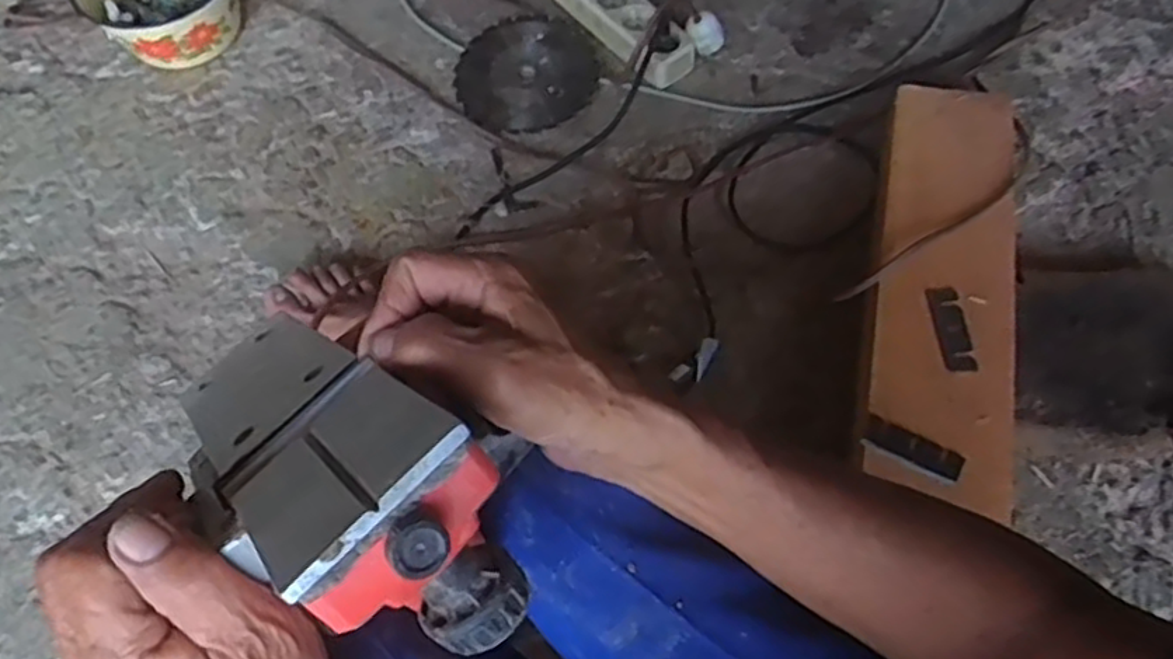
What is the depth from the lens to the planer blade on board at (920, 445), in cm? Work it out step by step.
Edges: (864, 426), (961, 471)
Physical size parallel to the image plane ≈ 8.9 cm
Apparent size = sqrt((961 - 864)^2 + (471 - 426)^2) = 107 px
Focal length ≈ 850 px
Depth = focal length * physical size / apparent size = 850 * 8.9 / 107 = 70.7 cm
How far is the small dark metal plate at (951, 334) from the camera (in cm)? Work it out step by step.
Edges: (939, 287), (963, 372)
Physical size parallel to the image plane ≈ 7.9 cm
Apparent size = sqrt((963 - 939)^2 + (372 - 287)^2) = 88 px
Depth = focal length * physical size / apparent size = 850 * 7.9 / 88 = 76.3 cm
